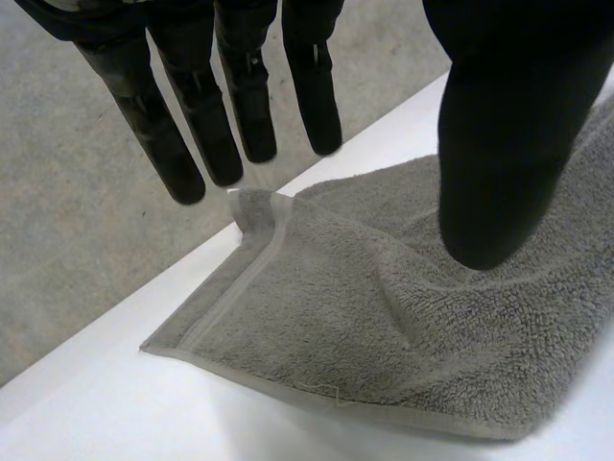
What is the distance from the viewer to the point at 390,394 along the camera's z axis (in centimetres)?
21.9

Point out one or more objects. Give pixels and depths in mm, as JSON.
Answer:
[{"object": "towel", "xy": [384, 317], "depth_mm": 274}]

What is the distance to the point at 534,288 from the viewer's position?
0.698 ft

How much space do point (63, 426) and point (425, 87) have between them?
2.929 feet

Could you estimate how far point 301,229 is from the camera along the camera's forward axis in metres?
0.441

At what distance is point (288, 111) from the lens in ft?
2.397

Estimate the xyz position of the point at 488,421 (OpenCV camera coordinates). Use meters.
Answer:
(0.085, 0.088, 0.174)

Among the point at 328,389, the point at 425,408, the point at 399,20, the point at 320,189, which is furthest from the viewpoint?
the point at 399,20

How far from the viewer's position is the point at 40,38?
20.81 inches

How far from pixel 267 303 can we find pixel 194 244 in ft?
1.152

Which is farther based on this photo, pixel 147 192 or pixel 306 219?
pixel 147 192

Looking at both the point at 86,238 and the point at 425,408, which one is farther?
the point at 86,238

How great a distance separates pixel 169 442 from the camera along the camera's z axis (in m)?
0.283

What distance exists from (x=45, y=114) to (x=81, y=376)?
0.375 m

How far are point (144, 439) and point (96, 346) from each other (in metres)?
0.262

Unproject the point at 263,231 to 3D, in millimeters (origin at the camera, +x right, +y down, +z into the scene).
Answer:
(-61, -2, 517)

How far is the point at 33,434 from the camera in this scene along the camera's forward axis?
38.2 centimetres

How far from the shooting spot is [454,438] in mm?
184
